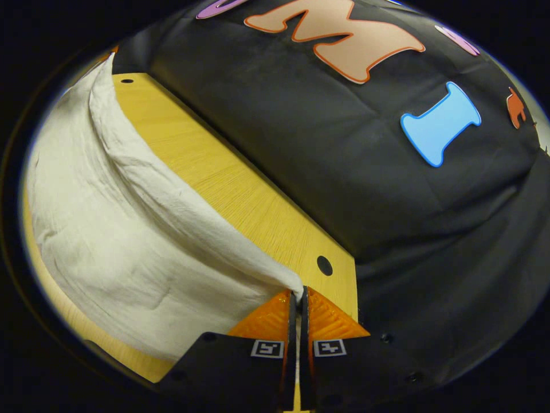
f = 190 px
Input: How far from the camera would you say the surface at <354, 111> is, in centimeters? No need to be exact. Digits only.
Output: 36
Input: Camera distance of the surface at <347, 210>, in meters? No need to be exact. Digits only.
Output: 0.51
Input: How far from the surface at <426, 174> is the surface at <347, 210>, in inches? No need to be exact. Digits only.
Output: 11
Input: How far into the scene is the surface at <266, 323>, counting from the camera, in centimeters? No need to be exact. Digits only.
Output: 8
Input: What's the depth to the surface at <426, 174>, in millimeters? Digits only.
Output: 375
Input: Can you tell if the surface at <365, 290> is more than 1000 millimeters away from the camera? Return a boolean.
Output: false
